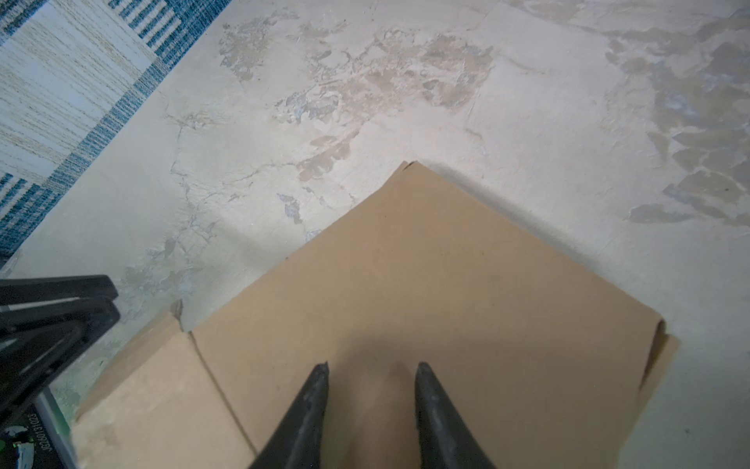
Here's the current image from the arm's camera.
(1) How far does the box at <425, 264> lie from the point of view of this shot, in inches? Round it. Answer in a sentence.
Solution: From the lens, the box at <425, 264> is about 5 inches away.
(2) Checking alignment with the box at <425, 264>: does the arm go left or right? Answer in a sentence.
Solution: To bring the tool in line with the box at <425, 264>, nudge it right.
